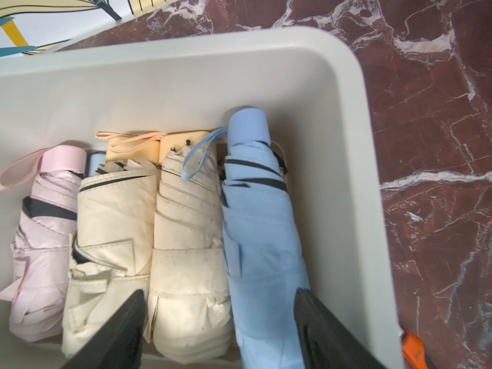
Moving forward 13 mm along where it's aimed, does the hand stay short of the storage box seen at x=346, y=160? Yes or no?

yes

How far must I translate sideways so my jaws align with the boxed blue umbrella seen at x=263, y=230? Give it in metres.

0.024 m right

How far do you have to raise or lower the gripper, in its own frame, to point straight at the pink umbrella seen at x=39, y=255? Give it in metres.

0.041 m down

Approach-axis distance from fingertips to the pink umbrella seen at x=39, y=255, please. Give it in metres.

0.066 m

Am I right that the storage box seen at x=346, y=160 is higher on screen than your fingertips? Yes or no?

yes

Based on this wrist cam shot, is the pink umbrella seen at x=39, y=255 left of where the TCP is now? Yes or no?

yes

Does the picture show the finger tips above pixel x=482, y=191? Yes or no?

no

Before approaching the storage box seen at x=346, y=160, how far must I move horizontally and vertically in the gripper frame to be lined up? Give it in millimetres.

55 mm right and 55 mm up

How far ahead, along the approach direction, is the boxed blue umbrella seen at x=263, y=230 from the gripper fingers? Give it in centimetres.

3.3 cm

